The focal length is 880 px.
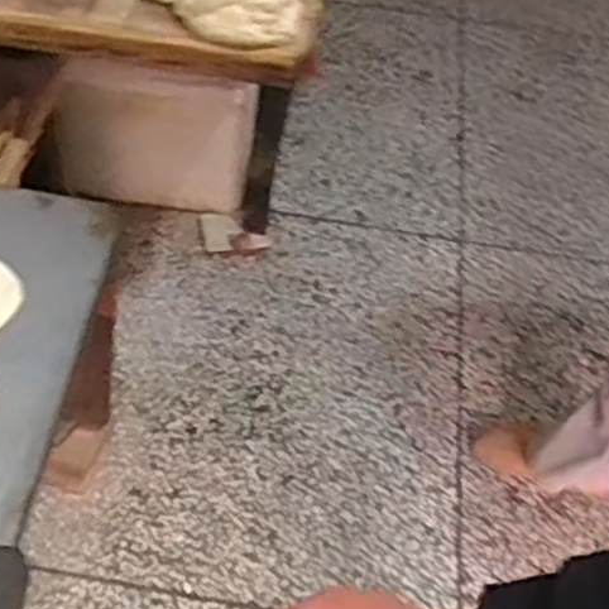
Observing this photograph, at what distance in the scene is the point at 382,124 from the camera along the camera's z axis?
2.121 meters

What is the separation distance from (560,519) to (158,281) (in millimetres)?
865

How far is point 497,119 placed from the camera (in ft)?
7.153

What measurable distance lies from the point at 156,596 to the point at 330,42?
1.449 metres

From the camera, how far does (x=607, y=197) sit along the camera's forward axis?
2.057 meters

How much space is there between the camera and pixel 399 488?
5.131ft

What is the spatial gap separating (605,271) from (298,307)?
68.1 centimetres

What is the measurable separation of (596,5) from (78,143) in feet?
5.090

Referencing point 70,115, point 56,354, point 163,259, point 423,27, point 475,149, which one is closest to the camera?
point 56,354

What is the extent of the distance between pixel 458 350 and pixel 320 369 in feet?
0.917

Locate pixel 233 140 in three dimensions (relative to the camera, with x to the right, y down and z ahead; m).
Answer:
(-0.141, -0.323, 1.723)

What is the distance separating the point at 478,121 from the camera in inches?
85.09

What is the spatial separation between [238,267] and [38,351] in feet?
3.040

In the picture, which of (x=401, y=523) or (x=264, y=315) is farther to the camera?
(x=264, y=315)

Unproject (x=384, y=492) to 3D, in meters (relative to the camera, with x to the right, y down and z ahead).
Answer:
(0.137, 0.324, 1.555)

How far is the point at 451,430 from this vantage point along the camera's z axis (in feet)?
5.401

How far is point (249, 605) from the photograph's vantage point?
1408 mm

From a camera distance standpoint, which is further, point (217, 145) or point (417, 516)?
point (217, 145)

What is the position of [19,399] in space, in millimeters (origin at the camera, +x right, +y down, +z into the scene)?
(-292, 98, 892)

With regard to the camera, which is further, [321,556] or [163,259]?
[163,259]

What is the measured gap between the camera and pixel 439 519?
60.51 inches

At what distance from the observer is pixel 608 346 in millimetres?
1805

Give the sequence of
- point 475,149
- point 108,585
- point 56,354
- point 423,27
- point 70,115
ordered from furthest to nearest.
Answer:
point 423,27 → point 475,149 → point 70,115 → point 108,585 → point 56,354
